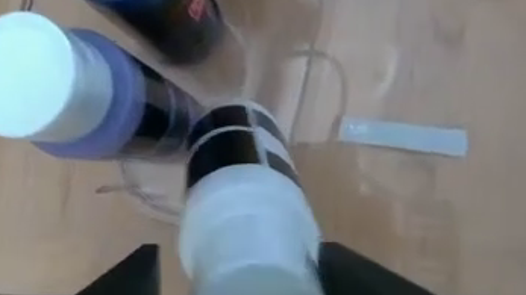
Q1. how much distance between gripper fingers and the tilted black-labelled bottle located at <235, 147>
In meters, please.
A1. The gap is 0.032 meters.

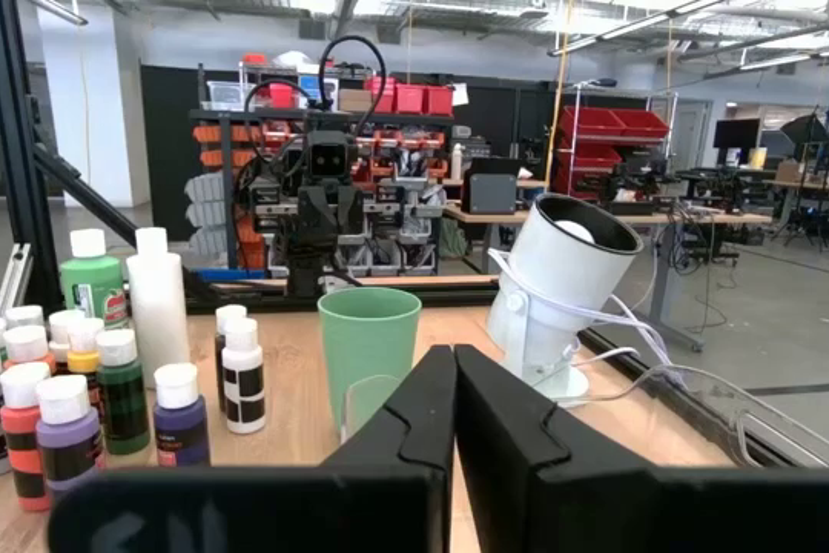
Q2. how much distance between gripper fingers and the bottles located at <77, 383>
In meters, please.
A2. The gap is 0.308 meters.

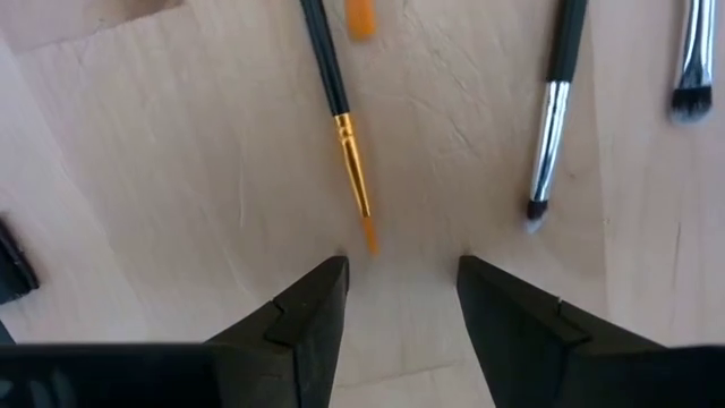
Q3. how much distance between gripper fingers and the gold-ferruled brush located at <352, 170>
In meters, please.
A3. The gap is 0.035 meters.

